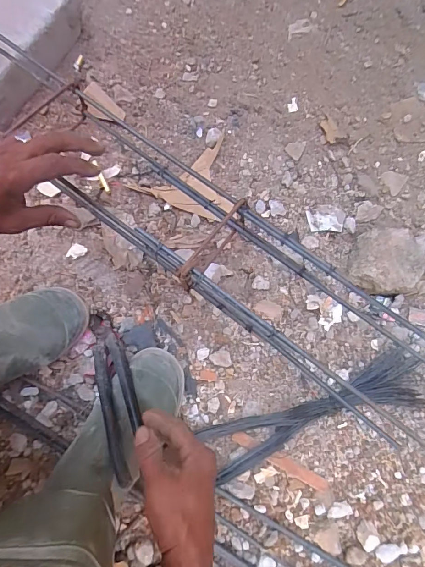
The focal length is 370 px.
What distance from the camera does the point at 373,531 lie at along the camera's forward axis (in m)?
0.473

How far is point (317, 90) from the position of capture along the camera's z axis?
2.058ft

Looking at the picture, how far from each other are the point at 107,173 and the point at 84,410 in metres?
0.366

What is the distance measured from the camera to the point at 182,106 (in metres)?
0.626

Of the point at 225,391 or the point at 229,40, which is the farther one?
the point at 229,40

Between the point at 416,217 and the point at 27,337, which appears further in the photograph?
the point at 416,217

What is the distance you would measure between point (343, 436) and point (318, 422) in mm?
40

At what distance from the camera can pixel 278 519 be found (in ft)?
1.592

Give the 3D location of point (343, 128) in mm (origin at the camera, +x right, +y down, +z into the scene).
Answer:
(221, -257, 614)

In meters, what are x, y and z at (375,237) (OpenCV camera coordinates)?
(0.240, -0.066, 0.532)

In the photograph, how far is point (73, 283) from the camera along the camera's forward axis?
0.560 m

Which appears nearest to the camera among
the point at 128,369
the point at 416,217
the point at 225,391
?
the point at 128,369

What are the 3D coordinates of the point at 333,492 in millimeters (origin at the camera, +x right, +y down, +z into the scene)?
(170, 293, 496)

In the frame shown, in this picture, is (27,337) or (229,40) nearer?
(27,337)

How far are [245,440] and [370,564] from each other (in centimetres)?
23.2

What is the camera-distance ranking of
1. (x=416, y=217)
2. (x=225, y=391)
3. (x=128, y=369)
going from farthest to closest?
(x=416, y=217), (x=225, y=391), (x=128, y=369)

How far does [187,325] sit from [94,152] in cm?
26.5

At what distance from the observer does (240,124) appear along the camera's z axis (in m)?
0.618

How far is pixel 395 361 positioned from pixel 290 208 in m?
0.279

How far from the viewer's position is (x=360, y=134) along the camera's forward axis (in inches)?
24.16

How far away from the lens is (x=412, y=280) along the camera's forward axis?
52.0 centimetres

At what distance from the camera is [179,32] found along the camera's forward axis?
64.6 centimetres

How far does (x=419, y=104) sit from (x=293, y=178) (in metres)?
0.257
